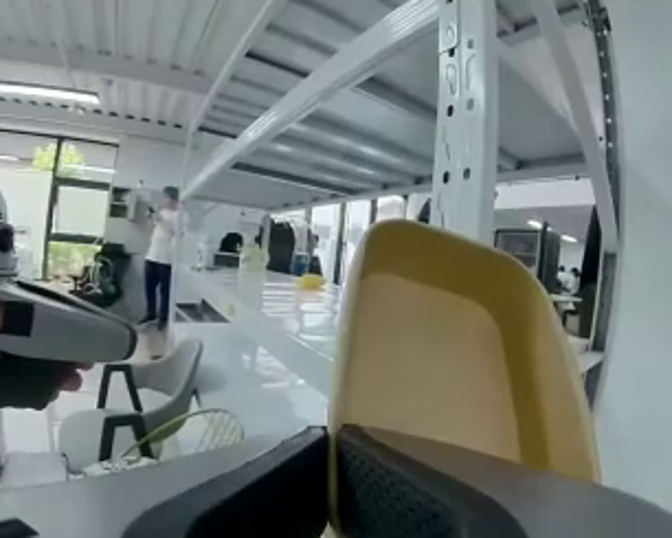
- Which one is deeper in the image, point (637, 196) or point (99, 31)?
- My answer is point (99, 31).
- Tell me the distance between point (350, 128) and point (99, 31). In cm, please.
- approx 298.5 cm
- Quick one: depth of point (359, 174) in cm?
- The camera is 106.7 cm from point (359, 174).
